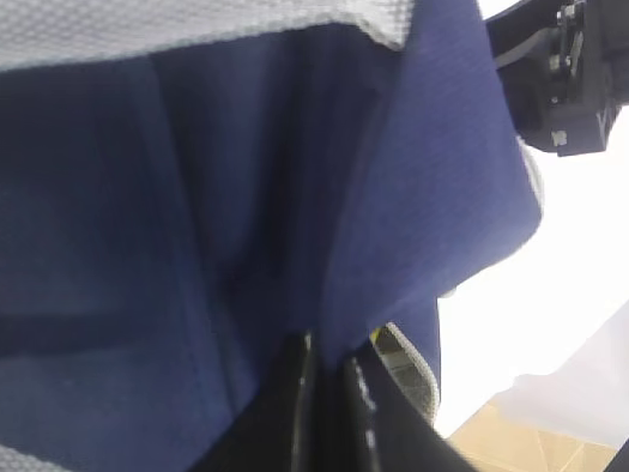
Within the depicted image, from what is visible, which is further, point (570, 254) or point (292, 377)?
point (570, 254)

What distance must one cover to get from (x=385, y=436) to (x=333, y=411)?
0.02 meters

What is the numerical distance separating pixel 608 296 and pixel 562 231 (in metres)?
0.10

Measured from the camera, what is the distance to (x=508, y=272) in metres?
0.49

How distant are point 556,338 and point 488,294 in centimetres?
10.6

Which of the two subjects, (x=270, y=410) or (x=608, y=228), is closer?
(x=270, y=410)

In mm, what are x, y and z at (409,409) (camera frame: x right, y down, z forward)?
(14, 26, 88)

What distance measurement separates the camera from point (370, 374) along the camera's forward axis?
0.321 feet

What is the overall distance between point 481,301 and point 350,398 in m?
0.40

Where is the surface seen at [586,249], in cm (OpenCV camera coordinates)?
(26.1, 1.3, 56.9)

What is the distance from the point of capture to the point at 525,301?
1.661ft

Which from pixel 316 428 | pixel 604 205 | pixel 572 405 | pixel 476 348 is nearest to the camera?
pixel 316 428

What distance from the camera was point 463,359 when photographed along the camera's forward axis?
1.495 ft

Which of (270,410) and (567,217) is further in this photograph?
(567,217)

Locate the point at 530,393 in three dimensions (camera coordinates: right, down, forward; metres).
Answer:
(0.529, 0.386, 1.463)

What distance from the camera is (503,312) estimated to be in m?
0.49

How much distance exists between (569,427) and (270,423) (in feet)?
4.95

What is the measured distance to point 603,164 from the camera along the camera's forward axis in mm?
594

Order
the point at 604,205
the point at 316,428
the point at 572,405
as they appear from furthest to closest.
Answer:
the point at 572,405 → the point at 604,205 → the point at 316,428

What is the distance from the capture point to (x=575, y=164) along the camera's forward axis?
22.16 inches

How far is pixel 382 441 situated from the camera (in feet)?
0.26

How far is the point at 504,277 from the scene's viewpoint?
1.608ft
